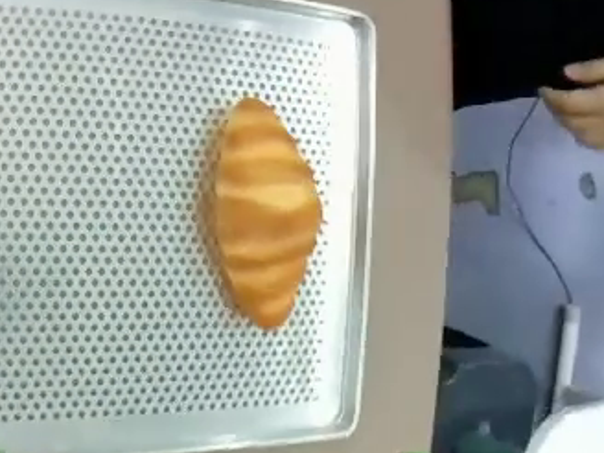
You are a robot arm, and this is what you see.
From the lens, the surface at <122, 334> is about 16 in away.
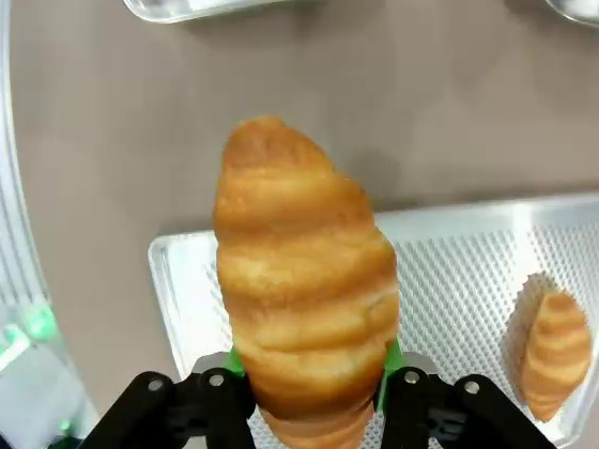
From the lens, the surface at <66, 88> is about 9 in away.
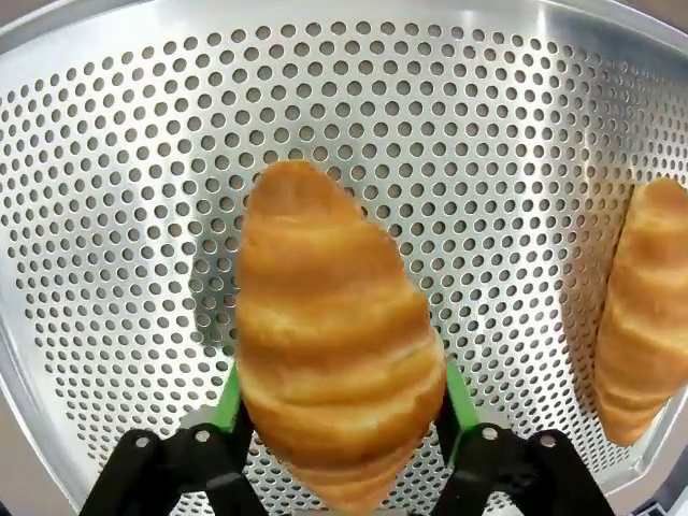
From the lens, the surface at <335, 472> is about 4 in away.
